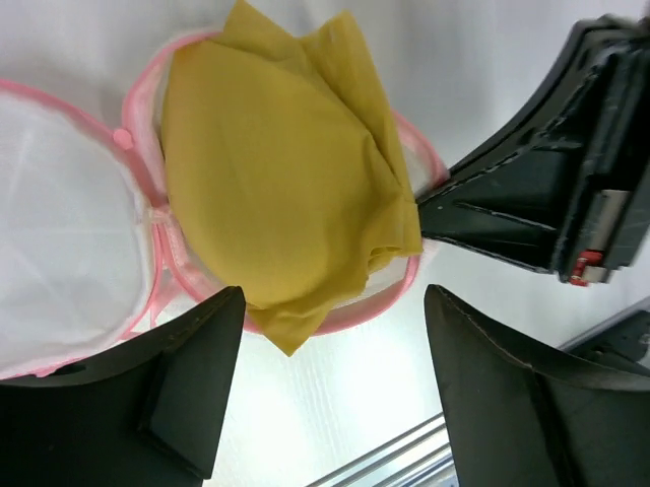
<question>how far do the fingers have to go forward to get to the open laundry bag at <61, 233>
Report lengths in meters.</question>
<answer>About 0.061m.</answer>
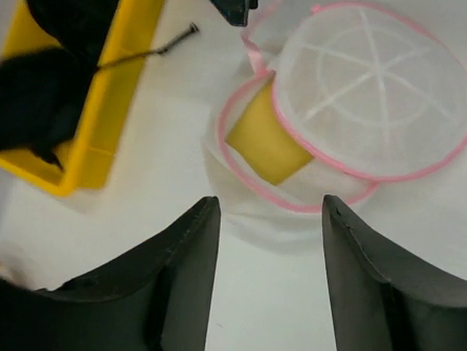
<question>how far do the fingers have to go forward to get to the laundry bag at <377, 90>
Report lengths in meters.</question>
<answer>About 0.157m.</answer>
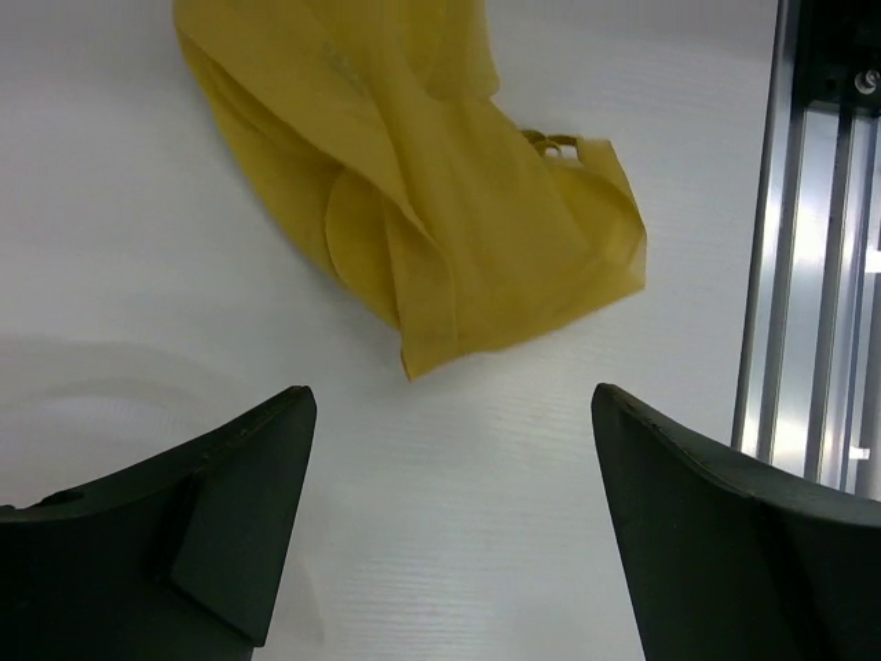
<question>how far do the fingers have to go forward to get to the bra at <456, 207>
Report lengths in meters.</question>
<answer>About 0.114m.</answer>
